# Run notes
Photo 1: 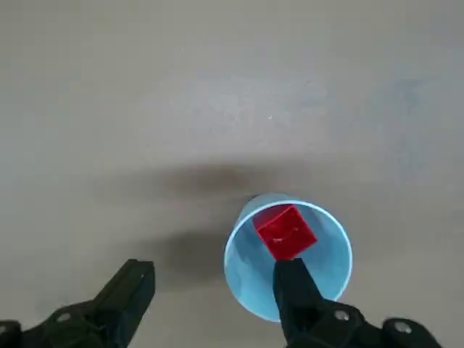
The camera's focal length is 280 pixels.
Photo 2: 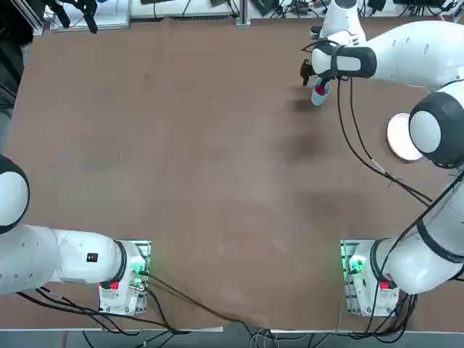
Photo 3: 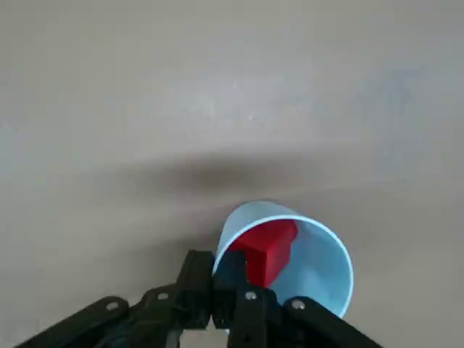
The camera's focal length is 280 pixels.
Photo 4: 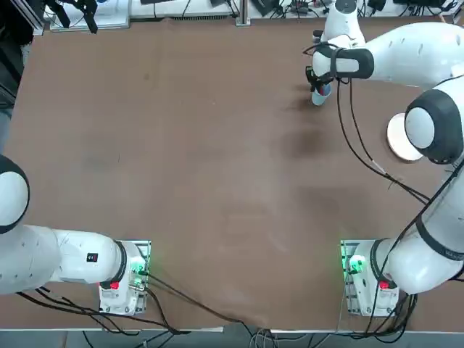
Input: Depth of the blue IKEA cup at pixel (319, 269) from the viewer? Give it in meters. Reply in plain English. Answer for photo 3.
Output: 0.168 m, roughly.
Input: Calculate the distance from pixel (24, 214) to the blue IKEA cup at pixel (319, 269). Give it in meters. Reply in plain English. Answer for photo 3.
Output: It comes to 0.226 m.
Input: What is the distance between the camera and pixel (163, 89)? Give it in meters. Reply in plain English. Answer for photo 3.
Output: Looks like 0.211 m.
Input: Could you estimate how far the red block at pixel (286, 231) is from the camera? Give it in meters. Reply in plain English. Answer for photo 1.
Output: 0.193 m.
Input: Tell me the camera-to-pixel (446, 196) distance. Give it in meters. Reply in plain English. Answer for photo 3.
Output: It's roughly 0.226 m from the lens.
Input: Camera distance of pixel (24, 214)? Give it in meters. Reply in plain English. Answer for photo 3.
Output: Approximately 0.221 m.
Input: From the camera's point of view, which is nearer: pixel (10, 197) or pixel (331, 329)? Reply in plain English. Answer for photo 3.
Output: Pixel (331, 329) is closer.
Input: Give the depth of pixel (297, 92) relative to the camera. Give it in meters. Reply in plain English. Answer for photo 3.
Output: Approximately 0.213 m.
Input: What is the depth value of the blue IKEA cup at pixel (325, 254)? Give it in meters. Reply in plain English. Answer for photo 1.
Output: It's 0.191 m away.
